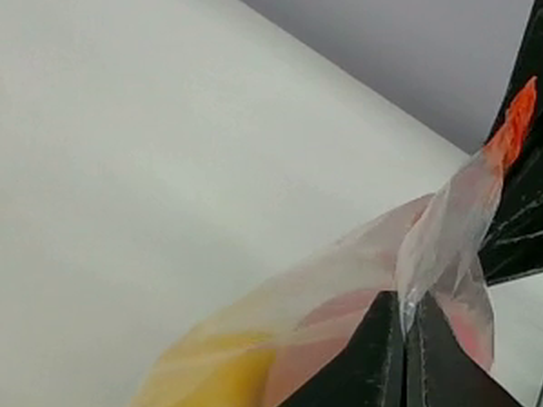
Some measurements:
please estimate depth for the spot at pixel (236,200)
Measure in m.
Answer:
Around 0.622 m.
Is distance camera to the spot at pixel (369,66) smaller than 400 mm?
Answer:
No.
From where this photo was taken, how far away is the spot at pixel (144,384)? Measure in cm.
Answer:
Its depth is about 48.9 cm.
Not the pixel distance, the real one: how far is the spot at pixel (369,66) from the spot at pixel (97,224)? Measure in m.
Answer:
0.401 m
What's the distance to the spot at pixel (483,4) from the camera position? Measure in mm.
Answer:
It's 720 mm away.
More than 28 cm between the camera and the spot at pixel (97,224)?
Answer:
Yes.
